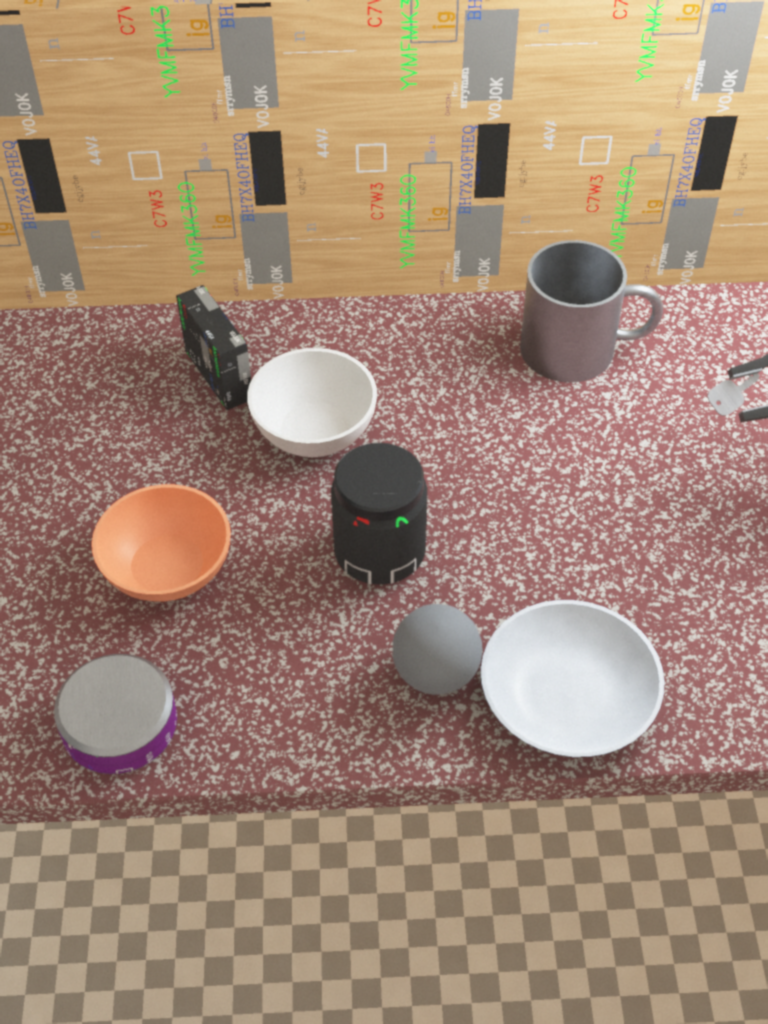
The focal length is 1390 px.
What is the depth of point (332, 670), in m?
1.054
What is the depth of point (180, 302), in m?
1.206
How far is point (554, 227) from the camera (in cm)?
154.4
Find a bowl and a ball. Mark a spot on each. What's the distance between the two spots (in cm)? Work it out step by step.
Bowl: at (312, 401), depth ≈ 121.9 cm
Ball: at (437, 649), depth ≈ 99.3 cm
Gap across the image ≈ 22.0 cm
Depth gap = 121.9 - 99.3 = 22.6 cm
Straight-line distance = √(gap across the image² + depth gap²) = √(22.0² + 22.6²) = 31.5 cm
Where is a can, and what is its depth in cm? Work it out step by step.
Pixel: (116, 713)
Edge pixels: (59, 733), (172, 695)
Apparent size = √((172 - 59)² + (733 - 695)²) = 119 px
Real size ≈ 8.4 cm
Distance from the camera = focal length × real size / apparent size = 1390 × 8.4 / 119 = 98.1 cm
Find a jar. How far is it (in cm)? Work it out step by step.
Pixel: (379, 513)
Edge pixels: (379, 442), (379, 584)
Apparent size = 584 - 442 = 142 px
Real size ≈ 11.3 cm
Distance from the camera = focal length × real size / apparent size = 1390 × 11.3 / 142 = 110.6 cm
